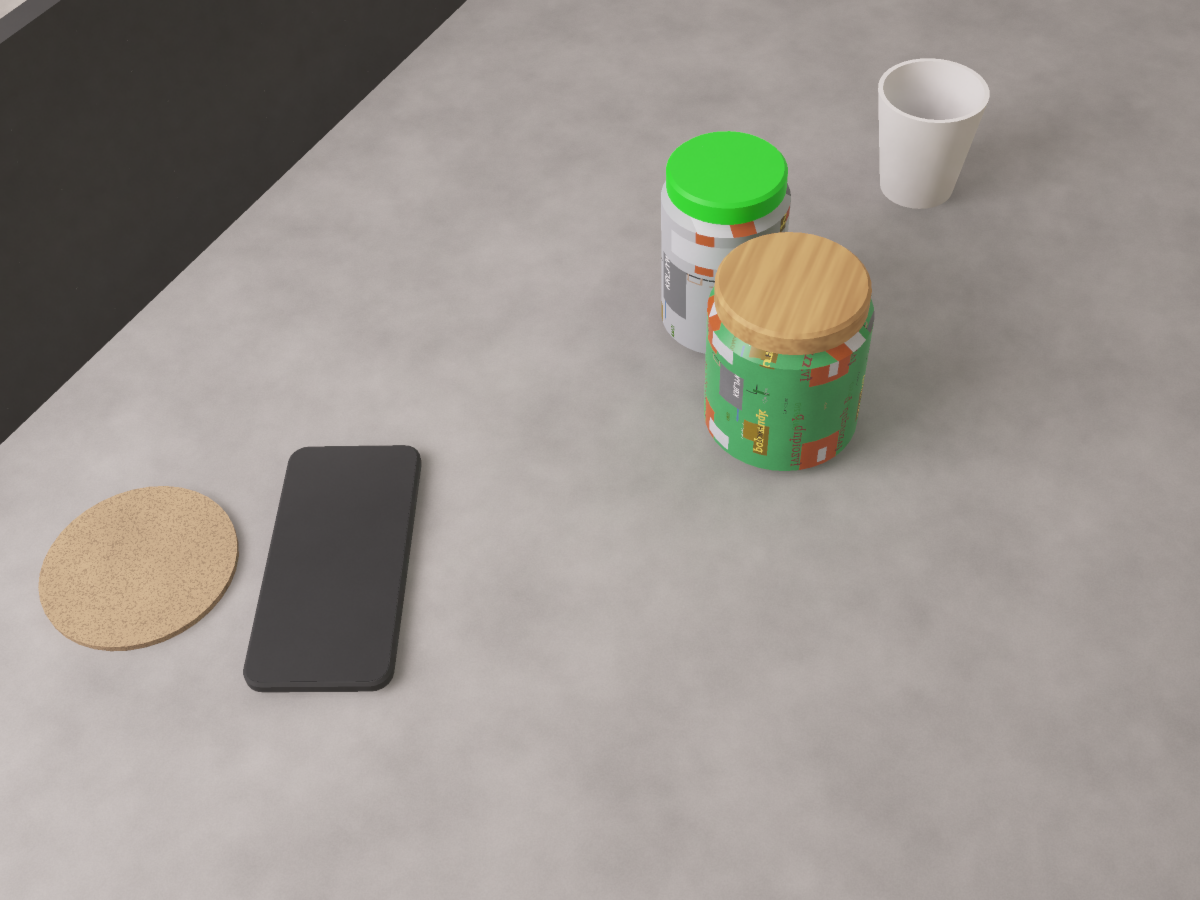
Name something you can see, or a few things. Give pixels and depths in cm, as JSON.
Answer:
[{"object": "cup", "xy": [921, 144], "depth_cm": 81.5}, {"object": "jar", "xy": [714, 219], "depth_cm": 70.1}]

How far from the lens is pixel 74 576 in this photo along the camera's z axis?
0.693 meters

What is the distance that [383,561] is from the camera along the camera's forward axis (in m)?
0.687

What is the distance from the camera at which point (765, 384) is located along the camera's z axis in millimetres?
668

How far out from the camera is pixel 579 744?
62.3 cm

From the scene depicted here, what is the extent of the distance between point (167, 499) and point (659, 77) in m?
0.480

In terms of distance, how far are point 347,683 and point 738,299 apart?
0.271m

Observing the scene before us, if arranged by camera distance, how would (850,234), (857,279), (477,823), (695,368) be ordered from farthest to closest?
(850,234), (695,368), (857,279), (477,823)

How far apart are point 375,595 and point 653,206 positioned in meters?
0.346

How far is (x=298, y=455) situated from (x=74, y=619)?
0.475 feet

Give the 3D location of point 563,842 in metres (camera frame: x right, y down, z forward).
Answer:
(-0.016, 0.177, 0.593)

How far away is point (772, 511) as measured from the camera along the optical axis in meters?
0.708

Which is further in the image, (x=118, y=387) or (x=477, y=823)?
(x=118, y=387)

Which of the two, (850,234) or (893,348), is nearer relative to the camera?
(893,348)

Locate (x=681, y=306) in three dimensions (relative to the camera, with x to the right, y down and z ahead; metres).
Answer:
(0.047, -0.083, 0.759)

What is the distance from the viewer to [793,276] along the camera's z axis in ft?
2.200

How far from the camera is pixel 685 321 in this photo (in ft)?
2.511

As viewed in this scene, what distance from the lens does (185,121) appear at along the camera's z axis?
0.949 meters
